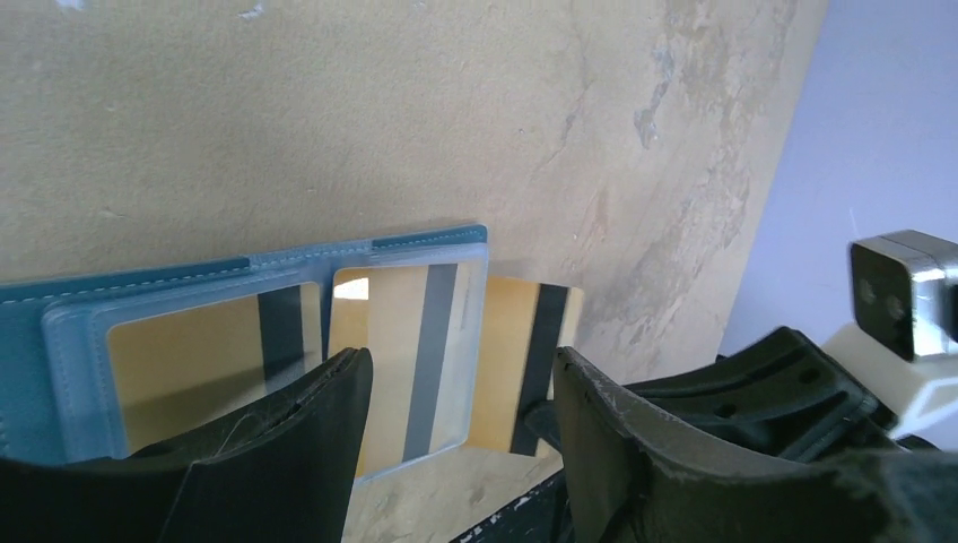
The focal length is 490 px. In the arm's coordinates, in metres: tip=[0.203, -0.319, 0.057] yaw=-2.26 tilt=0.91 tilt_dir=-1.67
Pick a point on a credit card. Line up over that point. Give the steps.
Credit card: pixel (514, 339)
Spot straight below the gripper: (391, 322)
Error right in the picture ≈ 0.053 m
Error up in the picture ≈ -0.024 m
Picture right, in the arm's axes = (cos(yaw), sin(yaw)) = (cos(-2.26), sin(-2.26)) = (-0.636, -0.772)
Picture up, in the arm's axes = (-sin(yaw), cos(yaw)) = (0.772, -0.636)
Move = error right * picture right + error up * picture up = 0.053 * (-0.636, -0.772) + (-0.024) * (0.772, -0.636) = (-0.052, -0.026) m
New position = tip + move = (0.203, -0.319) + (-0.052, -0.026) = (0.151, -0.345) m
Distance to move = sqrt((-0.052)^2 + (-0.026)^2) = 0.058 m
Lined up already (within 0.02 m)? 0.058 >= 0.02, so no
